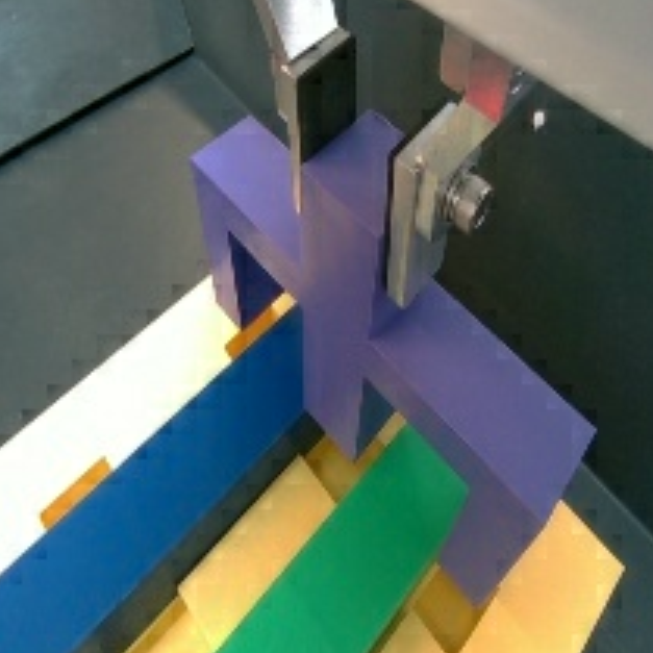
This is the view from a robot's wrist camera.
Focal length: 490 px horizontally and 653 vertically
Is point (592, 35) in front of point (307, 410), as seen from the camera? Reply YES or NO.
YES

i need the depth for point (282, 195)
0.185 metres, roughly.

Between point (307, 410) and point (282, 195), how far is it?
Approximately 0.073 metres.

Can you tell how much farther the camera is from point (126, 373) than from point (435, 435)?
0.104 metres behind.

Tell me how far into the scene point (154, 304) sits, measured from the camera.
It's 0.339 metres away.

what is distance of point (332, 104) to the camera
0.140 metres from the camera.

